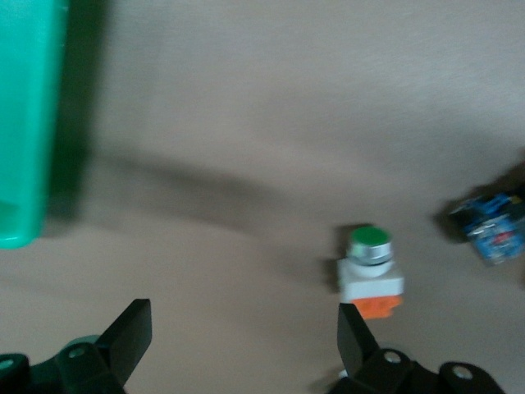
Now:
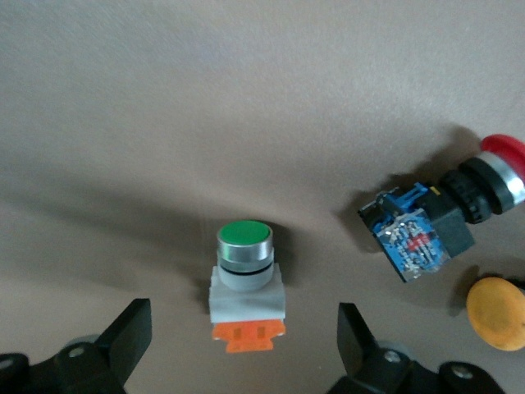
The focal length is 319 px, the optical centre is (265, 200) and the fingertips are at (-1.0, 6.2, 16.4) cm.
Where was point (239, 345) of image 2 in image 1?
[367, 313]
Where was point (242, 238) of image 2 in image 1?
[370, 241]
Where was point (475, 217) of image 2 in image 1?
out of view
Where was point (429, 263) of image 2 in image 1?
[510, 252]
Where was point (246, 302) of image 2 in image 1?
[372, 284]
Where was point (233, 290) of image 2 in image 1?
[363, 276]
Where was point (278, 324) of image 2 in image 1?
[394, 299]
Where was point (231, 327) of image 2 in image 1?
[362, 301]
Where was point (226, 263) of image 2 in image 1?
[358, 258]
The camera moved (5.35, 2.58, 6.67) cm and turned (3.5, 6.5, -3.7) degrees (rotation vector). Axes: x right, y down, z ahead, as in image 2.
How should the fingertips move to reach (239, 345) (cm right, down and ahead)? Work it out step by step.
In image 1: (367, 313)
Lens distortion: small
Corrected for the turn = (367, 313) rotated by (-3.5, -6.5, 3.7) degrees = (322, 337)
Parallax in x = 322 - 239 = 83 px
Pixels from centre = 322 - 265 = 57 px
Depth = (focal length * move right - pixels from centre * move ahead) / parallax = (319 * 5.35 - 57 * 6.67) / 83 = (1706.65 - 380.19) / 83 = 1326.46 / 83 = 16.0 cm
Right of the camera = (x - centre x) * depth / focal length = (239 - 265) * 16.0 / 319 = -1.3 cm
Down from the camera = (y - centre y) * depth / focal length = (345 - 200) * 16.0 / 319 = 7.3 cm
From the fingertips = (right, down, depth) - fingertips = (-1.3, 7.3, 16.0) - (-1.0, 6.2, 16.4) = (-0.3, 1.1, -0.4) cm
If I closed now, would that point be between the fingertips? maybe
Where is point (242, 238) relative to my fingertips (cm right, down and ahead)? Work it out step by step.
In image 1: (370, 241)
Lens distortion: small
Corrected for the turn = (370, 241) rotated by (-3.5, -6.5, 3.7) degrees = (329, 265)
Parallax in x = 329 - 242 = 87 px
Pixels from centre = 329 - 265 = 64 px
Depth = (focal length * move right - pixels from centre * move ahead) / parallax = (319 * 5.35 - 64 * 6.67) / 87 = (1706.65 - 426.88) / 87 = 1279.77 / 87 = 14.7 cm
Right of the camera = (x - centre x) * depth / focal length = (242 - 265) * 14.7 / 319 = -1.1 cm
Down from the camera = (y - centre y) * depth / focal length = (238 - 200) * 14.7 / 319 = 1.8 cm
From the fingertips = (right, down, depth) - fingertips = (-1.1, 1.8, 14.7) - (-1.0, 6.2, 16.4) = (-0.1, -4.4, -1.7) cm
If I closed now, would that point be between the fingertips? no
